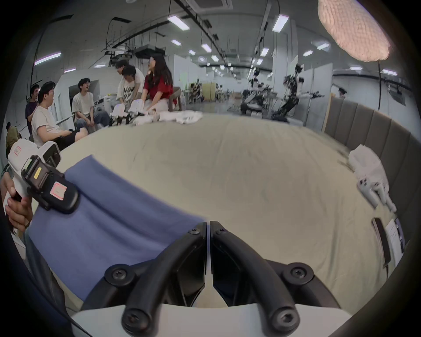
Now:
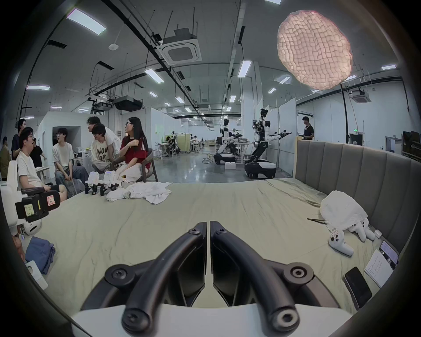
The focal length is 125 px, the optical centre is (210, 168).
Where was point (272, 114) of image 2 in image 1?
[306, 75]
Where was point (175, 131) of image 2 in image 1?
[200, 78]
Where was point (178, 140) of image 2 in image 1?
[203, 87]
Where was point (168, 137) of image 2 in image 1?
[193, 85]
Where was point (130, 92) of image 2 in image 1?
[152, 41]
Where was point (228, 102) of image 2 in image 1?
[259, 55]
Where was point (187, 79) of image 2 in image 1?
[215, 27]
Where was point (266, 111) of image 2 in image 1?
[301, 68]
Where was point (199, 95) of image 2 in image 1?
[228, 45]
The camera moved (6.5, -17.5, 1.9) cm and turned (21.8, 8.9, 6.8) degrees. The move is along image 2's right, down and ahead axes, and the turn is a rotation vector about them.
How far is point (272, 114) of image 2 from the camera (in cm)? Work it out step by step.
Same point in image 1: (306, 75)
Lens distortion: too large to triangulate
Depth ≈ 331.9 cm
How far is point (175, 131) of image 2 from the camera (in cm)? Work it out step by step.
Same point in image 1: (200, 78)
Lens distortion: too large to triangulate
Depth ≈ 737.3 cm
